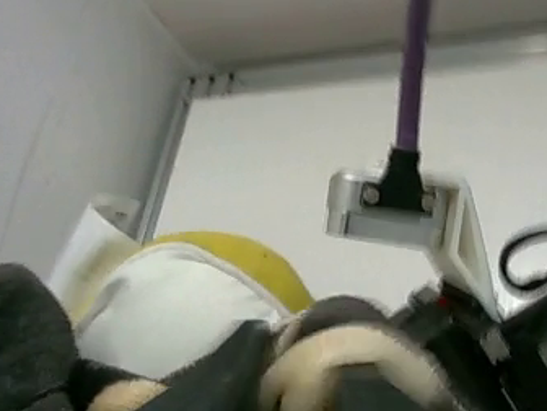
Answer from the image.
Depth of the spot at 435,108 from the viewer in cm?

The z-distance from the camera to the spot at 435,108 is 69.7 cm.

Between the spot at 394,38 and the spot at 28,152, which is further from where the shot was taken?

Of the spot at 28,152 and the spot at 394,38, the one sitting further away is the spot at 394,38.

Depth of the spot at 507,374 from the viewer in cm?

From the viewpoint of this photo, the spot at 507,374 is 21.2 cm away.

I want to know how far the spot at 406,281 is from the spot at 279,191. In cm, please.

In the real scene, the spot at 406,281 and the spot at 279,191 are separated by 19.9 cm, point to point.

